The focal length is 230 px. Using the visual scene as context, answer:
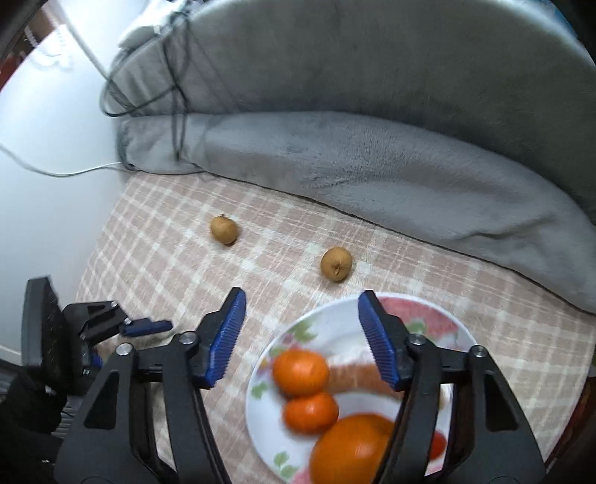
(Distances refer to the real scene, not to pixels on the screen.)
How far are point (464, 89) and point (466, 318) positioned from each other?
0.18m

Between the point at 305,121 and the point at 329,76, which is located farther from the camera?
the point at 305,121

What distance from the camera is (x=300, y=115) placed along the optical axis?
0.18 metres

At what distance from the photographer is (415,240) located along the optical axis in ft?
0.61

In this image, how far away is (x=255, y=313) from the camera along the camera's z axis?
0.647 feet

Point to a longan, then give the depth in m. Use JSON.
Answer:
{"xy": [336, 264], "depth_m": 0.176}

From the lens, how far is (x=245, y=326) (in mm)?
194

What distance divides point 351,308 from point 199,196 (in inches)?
9.08

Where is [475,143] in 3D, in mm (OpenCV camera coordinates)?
(138, -72, 129)

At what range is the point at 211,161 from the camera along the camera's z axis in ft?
0.83

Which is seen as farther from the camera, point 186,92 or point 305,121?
point 186,92

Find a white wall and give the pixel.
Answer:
(48, 209)

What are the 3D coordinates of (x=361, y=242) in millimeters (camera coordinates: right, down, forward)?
(55, 7, 199)

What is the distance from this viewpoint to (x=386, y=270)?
7.24 inches

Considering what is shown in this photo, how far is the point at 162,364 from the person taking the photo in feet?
0.20

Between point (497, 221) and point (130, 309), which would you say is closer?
point (497, 221)

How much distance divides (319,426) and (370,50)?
251mm

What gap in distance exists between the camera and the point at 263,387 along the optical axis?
14.1cm

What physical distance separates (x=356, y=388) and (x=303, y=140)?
7.98 inches
